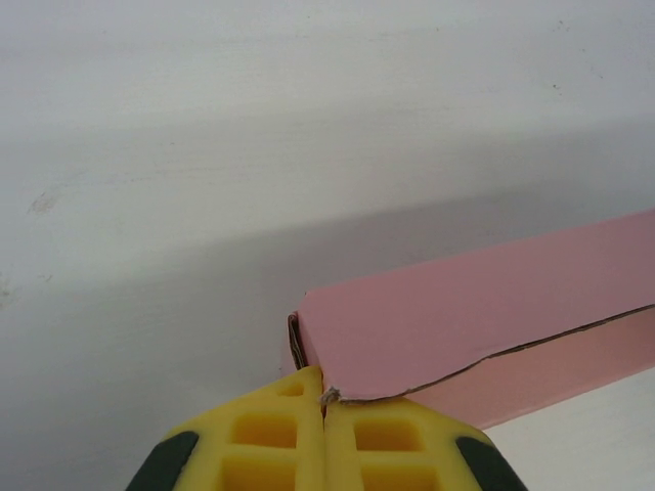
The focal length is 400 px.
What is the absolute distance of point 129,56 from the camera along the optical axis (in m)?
0.252

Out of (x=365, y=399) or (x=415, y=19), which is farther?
(x=415, y=19)

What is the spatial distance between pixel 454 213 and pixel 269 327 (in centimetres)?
12.4

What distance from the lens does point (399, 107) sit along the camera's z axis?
0.261 m

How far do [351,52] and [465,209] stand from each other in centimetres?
13.5

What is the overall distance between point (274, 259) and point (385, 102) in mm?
130

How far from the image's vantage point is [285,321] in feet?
0.647

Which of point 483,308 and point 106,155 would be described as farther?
point 106,155

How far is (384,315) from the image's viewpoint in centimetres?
9.9

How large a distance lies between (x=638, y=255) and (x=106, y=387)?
20.9cm

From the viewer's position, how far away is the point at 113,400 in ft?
0.574

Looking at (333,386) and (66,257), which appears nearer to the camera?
(333,386)

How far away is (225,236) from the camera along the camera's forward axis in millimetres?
212

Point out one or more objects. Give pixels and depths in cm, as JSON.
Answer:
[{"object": "paper box", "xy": [481, 317], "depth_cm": 10.1}]

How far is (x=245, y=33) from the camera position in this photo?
0.892ft

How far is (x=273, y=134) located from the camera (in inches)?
9.49

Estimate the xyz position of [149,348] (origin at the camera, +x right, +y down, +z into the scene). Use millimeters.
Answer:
(-81, 48, 186)

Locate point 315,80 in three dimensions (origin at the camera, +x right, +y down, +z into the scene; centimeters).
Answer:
(-0.5, -10.8, 26.2)
